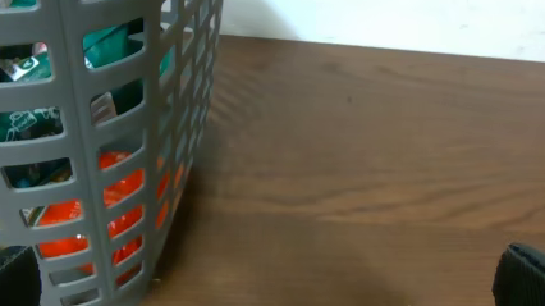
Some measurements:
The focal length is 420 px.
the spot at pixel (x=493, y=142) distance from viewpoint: 44 cm
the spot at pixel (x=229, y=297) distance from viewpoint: 27 cm
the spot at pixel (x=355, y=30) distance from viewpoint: 60 cm
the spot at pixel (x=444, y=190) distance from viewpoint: 38 cm
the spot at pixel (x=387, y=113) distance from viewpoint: 47 cm
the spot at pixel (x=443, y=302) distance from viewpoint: 29 cm
